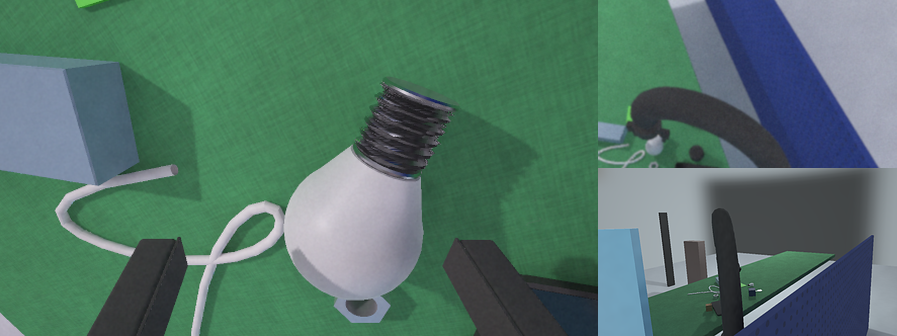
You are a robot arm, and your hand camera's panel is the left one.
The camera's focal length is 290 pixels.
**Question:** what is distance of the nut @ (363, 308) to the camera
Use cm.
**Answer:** 16.1cm

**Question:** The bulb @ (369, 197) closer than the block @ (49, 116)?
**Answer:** Yes

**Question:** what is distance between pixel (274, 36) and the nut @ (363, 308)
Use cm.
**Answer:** 14.6cm

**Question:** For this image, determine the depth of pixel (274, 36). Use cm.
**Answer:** 11.9cm

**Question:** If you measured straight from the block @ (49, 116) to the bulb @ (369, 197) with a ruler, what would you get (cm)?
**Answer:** 13.6cm

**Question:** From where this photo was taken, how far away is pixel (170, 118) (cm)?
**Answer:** 14.4cm

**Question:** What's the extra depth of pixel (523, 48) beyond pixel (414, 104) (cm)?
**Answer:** 2.0cm

